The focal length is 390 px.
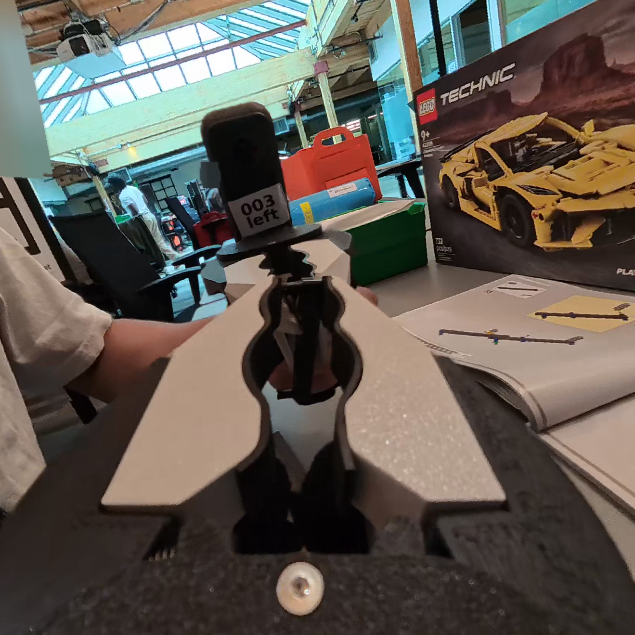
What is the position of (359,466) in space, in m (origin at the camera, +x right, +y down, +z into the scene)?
(0.007, 0.027, 0.069)

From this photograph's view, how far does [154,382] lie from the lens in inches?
3.40

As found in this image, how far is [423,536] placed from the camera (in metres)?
0.063

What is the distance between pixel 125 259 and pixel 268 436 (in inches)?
64.63

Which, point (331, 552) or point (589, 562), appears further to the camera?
point (331, 552)

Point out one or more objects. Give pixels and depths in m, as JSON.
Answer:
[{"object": "booklet", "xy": [595, 339], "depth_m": 0.323}, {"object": "lego set box", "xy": [595, 159], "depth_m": 0.382}, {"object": "beam", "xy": [303, 354], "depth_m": 0.153}]

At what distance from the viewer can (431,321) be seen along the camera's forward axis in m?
0.459

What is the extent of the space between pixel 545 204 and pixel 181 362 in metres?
0.474

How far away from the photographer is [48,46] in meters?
4.128

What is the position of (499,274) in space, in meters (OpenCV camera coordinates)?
(0.248, -0.056, 0.539)

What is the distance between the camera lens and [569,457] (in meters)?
0.234

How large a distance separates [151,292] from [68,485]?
135.8 centimetres

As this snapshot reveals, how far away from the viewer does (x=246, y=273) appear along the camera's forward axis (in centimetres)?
19.9

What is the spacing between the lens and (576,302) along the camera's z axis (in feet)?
1.329

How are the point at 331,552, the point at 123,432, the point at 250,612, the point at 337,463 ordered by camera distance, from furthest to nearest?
1. the point at 337,463
2. the point at 331,552
3. the point at 123,432
4. the point at 250,612

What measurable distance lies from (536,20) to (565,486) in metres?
6.391

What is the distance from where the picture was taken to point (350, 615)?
0.153 feet

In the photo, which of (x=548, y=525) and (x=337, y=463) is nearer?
(x=548, y=525)
